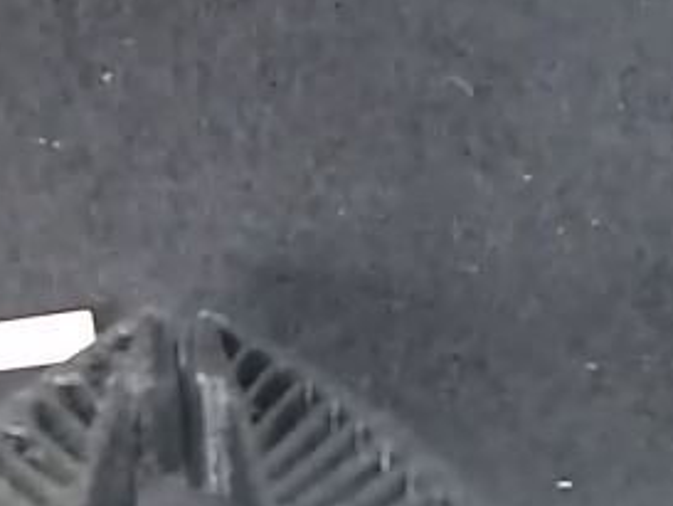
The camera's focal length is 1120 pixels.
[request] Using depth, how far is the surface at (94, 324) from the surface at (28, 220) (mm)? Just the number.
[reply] 16
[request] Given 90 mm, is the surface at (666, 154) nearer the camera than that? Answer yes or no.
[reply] No.
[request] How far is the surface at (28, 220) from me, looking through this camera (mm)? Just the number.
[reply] 141
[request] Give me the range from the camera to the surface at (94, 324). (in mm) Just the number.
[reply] 142
